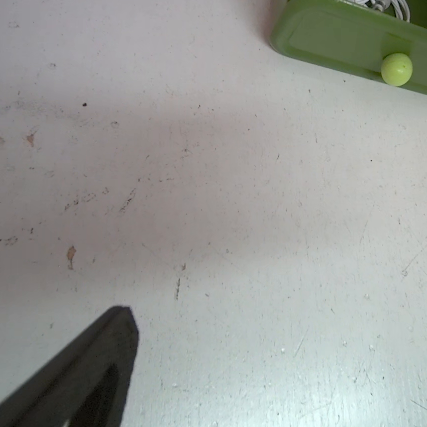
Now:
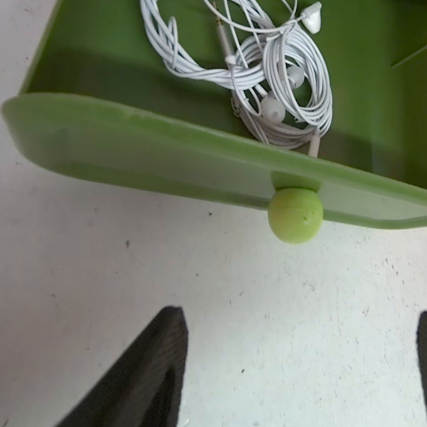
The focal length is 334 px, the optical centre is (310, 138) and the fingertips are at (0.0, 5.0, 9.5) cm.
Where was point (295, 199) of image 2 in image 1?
[396, 58]
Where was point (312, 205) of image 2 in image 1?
[405, 61]
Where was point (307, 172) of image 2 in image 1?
[404, 33]
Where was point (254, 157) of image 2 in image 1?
[383, 24]
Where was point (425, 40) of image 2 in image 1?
out of view
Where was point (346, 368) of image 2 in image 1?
out of view
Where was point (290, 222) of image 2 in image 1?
[393, 70]
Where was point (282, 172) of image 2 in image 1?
[390, 34]
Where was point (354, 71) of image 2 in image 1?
out of view
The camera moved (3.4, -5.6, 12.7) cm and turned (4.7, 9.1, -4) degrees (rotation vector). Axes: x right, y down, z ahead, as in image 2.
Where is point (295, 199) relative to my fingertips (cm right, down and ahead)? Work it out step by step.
Same point in image 1: (396, 58)
Lens distortion: small, but non-square pixels can throw off triangulation
Depth by eye: about 13.6 cm
Right of the camera: about -0.6 cm
Down from the camera: about 2.3 cm
From the fingertips = (right, down, depth) - fingertips = (-0.6, 2.3, 13.6) - (0.0, 5.0, 9.5) = (-0.6, -2.7, 4.1) cm
Between the fingers? no
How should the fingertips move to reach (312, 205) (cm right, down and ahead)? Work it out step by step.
Same point in image 1: (405, 61)
Lens distortion: small, but non-square pixels can throw off triangulation
Depth by eye: about 13.8 cm
Right of the camera: about 0.1 cm
Down from the camera: about 2.6 cm
From the fingertips = (right, down, depth) - fingertips = (0.1, 2.6, 13.8) - (0.0, 5.0, 9.5) = (0.1, -2.4, 4.3) cm
Between the fingers? no
